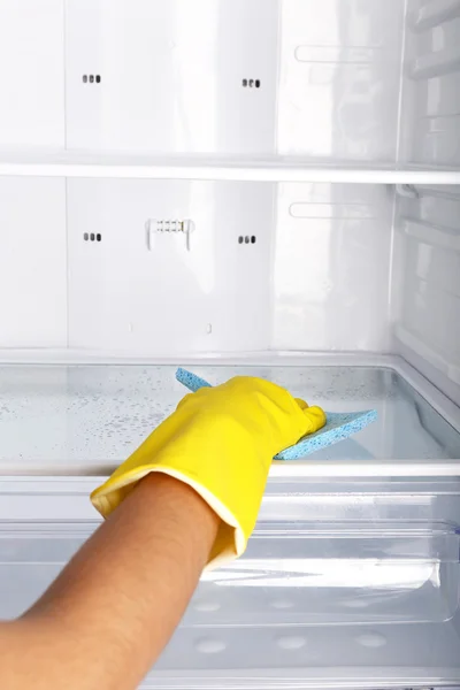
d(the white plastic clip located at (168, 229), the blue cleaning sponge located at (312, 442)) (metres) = 0.48
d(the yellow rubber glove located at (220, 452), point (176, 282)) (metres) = 0.64
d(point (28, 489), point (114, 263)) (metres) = 0.29
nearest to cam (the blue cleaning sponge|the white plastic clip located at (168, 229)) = blue cleaning sponge
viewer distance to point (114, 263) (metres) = 1.71
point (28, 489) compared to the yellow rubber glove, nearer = yellow rubber glove
